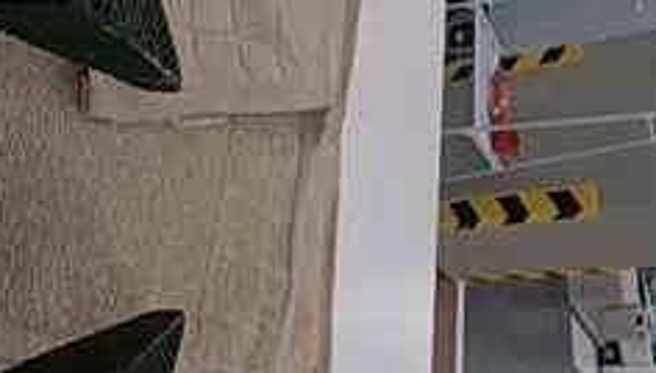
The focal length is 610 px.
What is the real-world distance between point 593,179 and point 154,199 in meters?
2.027

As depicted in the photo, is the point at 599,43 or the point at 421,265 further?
the point at 599,43

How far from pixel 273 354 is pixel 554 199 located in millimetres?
1980

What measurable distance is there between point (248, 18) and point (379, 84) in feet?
0.603

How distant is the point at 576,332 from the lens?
6480 millimetres

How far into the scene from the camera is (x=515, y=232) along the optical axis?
2302 mm

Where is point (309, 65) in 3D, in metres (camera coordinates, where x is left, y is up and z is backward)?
(0.010, 0.072, -0.365)

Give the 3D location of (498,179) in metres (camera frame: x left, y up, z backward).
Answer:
(-0.637, 0.026, -2.189)

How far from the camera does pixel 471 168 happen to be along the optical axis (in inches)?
88.45

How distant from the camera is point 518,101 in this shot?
231.3 cm

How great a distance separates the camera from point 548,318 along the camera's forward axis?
518.5cm

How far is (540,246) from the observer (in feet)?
7.868

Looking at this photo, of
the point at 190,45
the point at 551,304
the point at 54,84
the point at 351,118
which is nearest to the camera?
the point at 54,84

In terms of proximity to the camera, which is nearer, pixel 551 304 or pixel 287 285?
pixel 287 285

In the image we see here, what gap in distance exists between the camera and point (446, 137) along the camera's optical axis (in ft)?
7.907

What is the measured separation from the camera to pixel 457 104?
96.98 inches

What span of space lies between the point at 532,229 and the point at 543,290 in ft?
10.713

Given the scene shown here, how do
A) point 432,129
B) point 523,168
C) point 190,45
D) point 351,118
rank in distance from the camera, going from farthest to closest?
point 523,168, point 432,129, point 351,118, point 190,45

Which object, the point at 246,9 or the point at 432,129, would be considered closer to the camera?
the point at 246,9

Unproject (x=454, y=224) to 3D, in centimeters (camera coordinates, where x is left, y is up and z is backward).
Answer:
(-49.4, -14.6, -230.4)

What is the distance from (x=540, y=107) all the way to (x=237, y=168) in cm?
214.7

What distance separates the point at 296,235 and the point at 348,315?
0.301 feet

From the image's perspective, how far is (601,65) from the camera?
220.2 centimetres
